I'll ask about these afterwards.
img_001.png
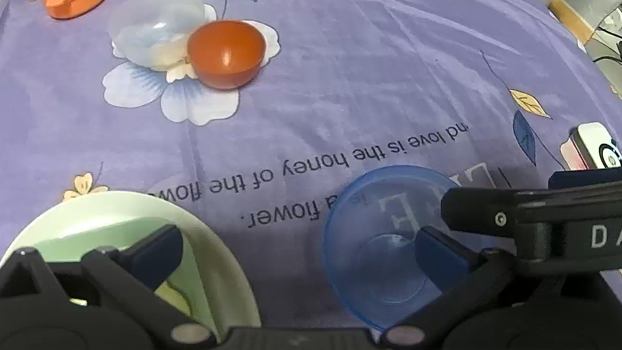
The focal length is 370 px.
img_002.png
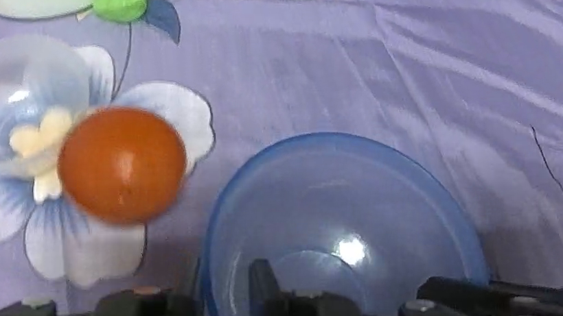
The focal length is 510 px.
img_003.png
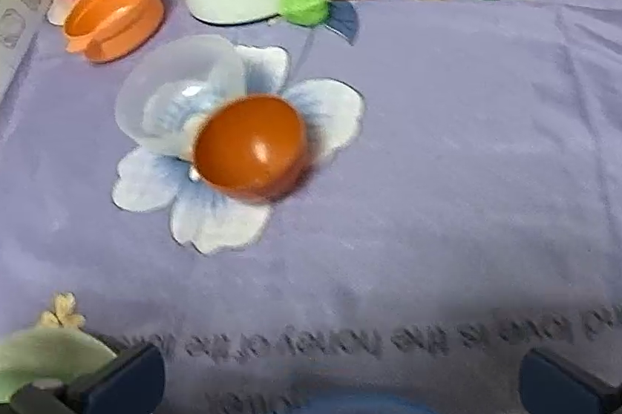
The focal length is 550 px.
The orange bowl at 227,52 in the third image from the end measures 0.062 meters across.
